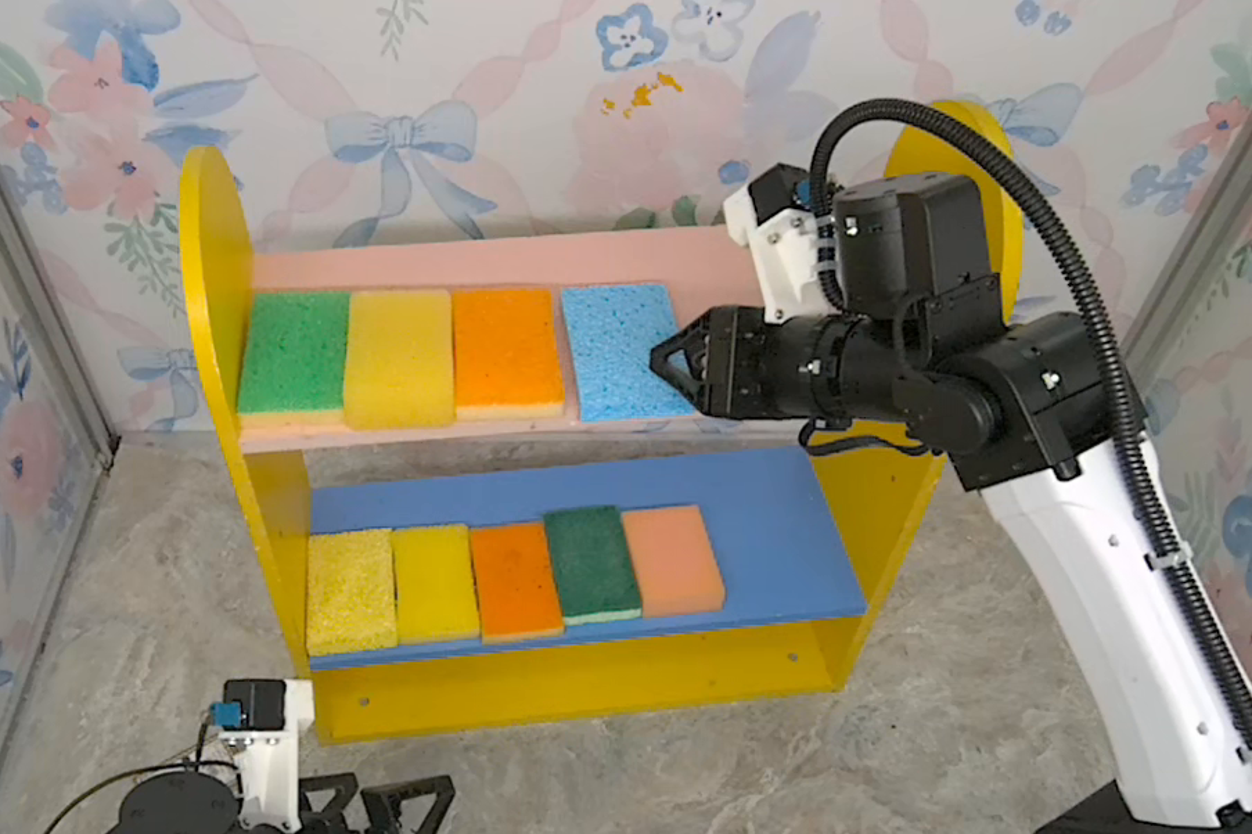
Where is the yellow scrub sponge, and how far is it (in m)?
(436, 565), 0.917 m
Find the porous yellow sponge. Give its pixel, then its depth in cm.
(351, 572), 91.1 cm
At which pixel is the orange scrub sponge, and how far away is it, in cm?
(513, 572), 91.0 cm
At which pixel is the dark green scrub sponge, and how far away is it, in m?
(589, 547), 0.924 m
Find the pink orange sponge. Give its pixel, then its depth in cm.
(676, 568), 91.1 cm
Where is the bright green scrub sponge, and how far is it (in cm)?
(292, 351), 68.7 cm
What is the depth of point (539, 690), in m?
1.012
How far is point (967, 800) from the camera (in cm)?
94.7
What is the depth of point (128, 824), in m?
0.509
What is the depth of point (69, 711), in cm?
100.3
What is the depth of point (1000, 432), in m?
0.475
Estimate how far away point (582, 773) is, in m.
0.969
